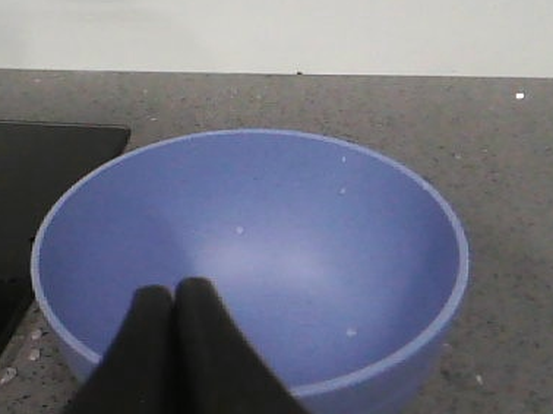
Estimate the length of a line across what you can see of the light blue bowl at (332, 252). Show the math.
Real size ≈ 14.2 cm
Opposite edges: (46, 220), (452, 316)
Apparent size = sqrt((452 - 46)^2 + (316 - 220)^2) = 417 px
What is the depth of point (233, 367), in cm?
8.5
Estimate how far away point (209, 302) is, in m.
0.104
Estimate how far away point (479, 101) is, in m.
0.473
